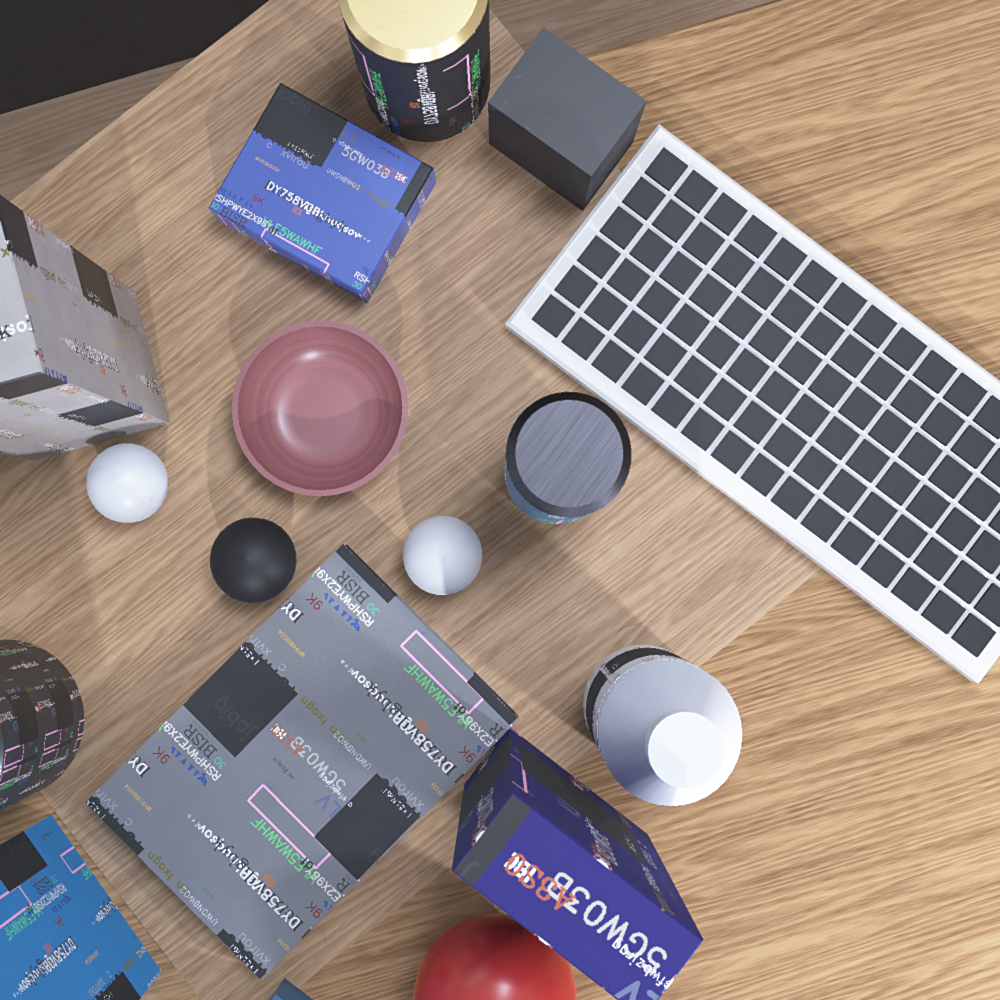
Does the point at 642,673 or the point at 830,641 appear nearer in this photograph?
the point at 642,673

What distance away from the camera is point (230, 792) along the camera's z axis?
0.668m

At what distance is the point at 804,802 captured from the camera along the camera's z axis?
0.687m

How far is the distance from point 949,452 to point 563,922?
0.328m

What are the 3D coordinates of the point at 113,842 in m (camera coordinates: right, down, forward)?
(-0.198, 0.175, 0.685)

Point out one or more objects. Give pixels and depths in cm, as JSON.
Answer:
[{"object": "box", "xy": [572, 871], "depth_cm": 49.7}, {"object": "bottle", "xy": [662, 725], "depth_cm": 52.9}]

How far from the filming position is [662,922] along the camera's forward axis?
19.54 inches

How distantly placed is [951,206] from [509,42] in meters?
0.247

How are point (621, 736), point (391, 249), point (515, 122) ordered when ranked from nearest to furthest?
1. point (621, 736)
2. point (515, 122)
3. point (391, 249)

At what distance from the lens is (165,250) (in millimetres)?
697

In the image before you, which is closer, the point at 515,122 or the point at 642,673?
the point at 642,673

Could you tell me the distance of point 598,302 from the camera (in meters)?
0.679

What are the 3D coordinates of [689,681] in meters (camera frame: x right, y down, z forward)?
(0.080, 0.077, 0.567)

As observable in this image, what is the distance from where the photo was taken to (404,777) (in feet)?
2.192

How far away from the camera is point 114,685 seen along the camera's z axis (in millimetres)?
688

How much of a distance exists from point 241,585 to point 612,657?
18.7 cm

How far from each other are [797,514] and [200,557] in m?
0.306

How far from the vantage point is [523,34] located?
1324mm
